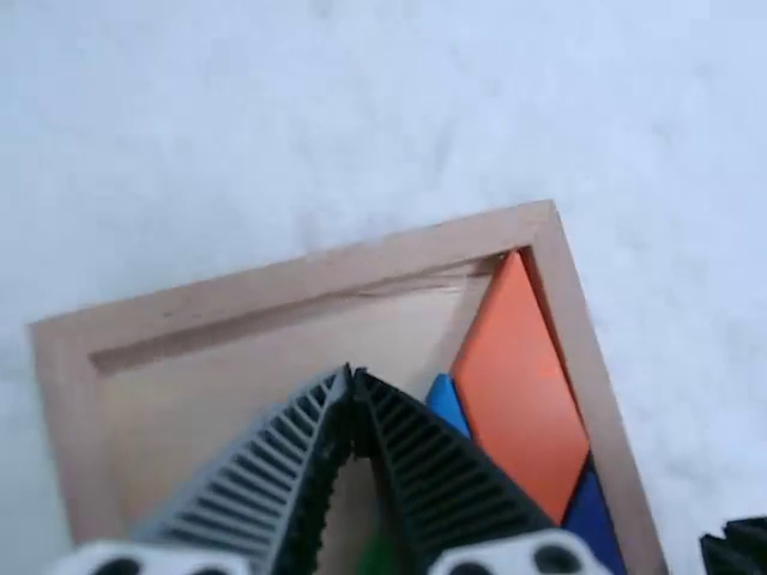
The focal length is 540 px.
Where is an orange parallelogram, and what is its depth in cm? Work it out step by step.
Pixel: (521, 383)
Edge pixels: (481, 302), (562, 519)
Span in the image = sqrt((562 - 481)^2 + (519 - 302)^2) = 232 px
Actual span: about 5.1 cm
Depth = focal length * actual span / span in the image = 540 * 5.1 / 232 = 11.9 cm
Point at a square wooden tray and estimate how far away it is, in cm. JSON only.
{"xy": [300, 282], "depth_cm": 12.5}
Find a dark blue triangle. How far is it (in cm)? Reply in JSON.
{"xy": [597, 519], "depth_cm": 12.0}
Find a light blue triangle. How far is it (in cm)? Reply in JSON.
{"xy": [446, 403], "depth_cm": 12.1}
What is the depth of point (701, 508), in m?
0.133
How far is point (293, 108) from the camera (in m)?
0.141
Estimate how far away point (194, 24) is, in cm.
14.3
